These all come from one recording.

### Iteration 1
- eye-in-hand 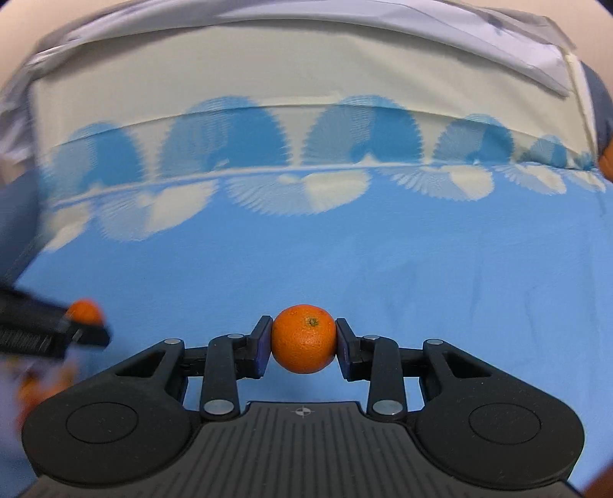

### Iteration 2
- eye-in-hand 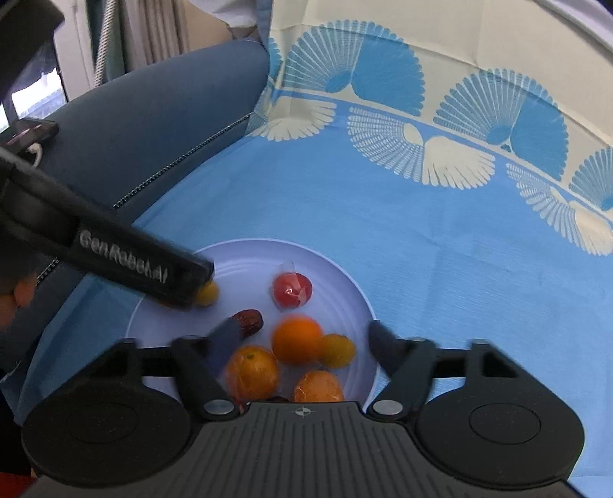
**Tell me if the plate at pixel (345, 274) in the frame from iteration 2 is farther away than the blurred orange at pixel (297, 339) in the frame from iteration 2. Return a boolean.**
true

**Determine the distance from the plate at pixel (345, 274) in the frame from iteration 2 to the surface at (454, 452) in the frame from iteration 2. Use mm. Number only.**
200

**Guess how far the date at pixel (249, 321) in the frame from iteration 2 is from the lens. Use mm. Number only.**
218

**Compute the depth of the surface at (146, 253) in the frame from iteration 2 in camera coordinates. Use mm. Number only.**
86

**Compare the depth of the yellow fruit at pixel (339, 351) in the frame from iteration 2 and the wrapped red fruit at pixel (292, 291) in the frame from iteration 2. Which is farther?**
wrapped red fruit

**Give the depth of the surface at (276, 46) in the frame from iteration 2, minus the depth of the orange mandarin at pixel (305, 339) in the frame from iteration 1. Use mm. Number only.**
324

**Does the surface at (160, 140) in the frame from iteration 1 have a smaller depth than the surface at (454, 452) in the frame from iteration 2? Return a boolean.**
false

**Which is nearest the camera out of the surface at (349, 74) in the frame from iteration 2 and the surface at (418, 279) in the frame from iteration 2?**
surface at (418, 279) in the frame from iteration 2

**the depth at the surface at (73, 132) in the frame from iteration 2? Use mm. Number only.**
212

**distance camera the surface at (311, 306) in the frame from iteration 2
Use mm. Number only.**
239

